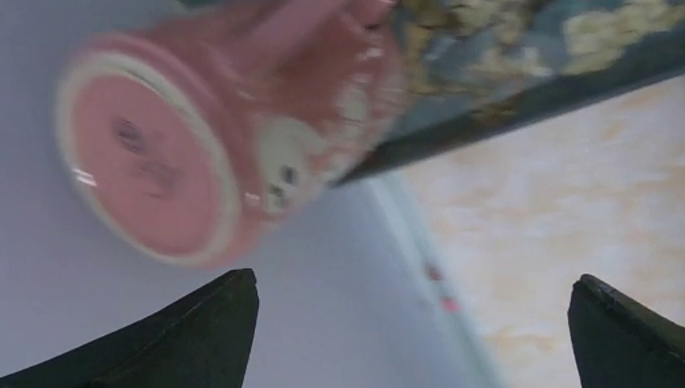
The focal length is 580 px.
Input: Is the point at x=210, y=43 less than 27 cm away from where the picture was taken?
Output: yes
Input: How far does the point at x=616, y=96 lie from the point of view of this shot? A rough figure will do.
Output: 21 cm
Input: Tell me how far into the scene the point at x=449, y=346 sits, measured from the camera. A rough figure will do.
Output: 33 cm
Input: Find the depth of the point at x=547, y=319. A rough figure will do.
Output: 29 cm
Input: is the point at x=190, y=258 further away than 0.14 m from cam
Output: yes
